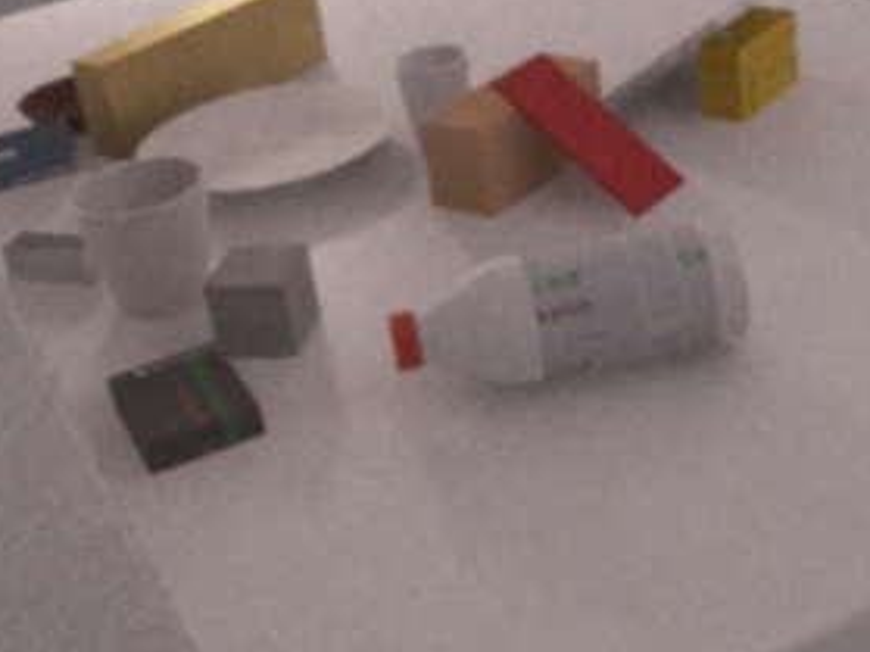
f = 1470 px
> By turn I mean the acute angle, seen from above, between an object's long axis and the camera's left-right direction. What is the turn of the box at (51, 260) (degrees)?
23
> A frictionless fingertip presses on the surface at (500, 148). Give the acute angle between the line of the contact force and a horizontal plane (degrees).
0
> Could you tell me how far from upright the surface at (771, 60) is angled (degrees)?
0
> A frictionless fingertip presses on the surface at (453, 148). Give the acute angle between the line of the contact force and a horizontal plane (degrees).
0
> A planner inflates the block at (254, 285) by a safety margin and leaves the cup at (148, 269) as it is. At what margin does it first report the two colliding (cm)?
2.9
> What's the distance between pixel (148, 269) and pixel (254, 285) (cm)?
8.9
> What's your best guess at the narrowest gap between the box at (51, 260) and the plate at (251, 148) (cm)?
7.1
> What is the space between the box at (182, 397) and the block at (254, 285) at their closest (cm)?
0.8
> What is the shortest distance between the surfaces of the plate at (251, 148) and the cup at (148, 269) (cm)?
6.5
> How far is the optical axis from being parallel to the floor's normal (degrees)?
60
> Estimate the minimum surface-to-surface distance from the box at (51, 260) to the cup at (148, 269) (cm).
2.8
